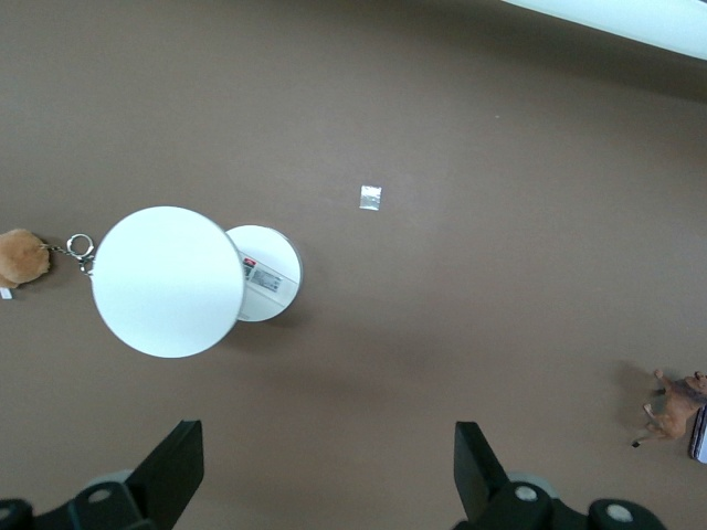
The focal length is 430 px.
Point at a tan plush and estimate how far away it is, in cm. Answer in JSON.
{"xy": [23, 254], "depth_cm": 49.7}
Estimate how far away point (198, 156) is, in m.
0.533
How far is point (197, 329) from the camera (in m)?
0.328
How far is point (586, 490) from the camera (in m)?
0.590
